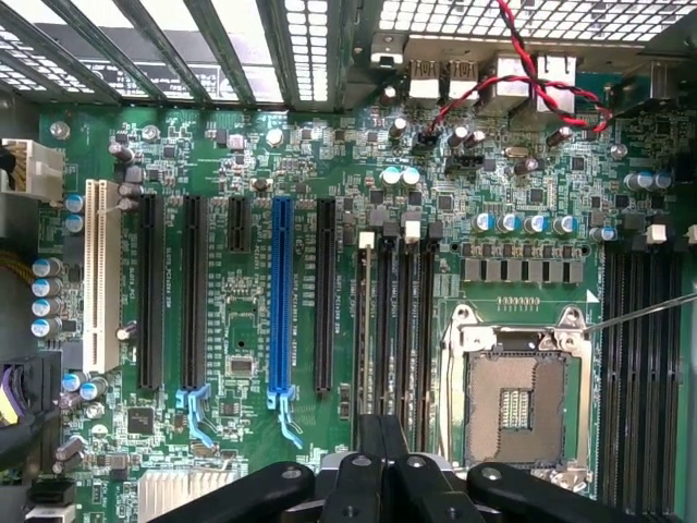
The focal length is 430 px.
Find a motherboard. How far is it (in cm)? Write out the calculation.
Position in the image: (279, 277)
Edges: (55, 315), (605, 311)
Span in the image = sqrt((605 - 55)^2 + (315 - 311)^2) = 550 px
Actual span ≈ 27.1 cm
Distance from the camera = focal length * actual span / span in the image = 430 * 27.1 / 550 = 21.2 cm
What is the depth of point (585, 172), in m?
0.215
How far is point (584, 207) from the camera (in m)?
0.215
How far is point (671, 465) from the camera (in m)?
0.216
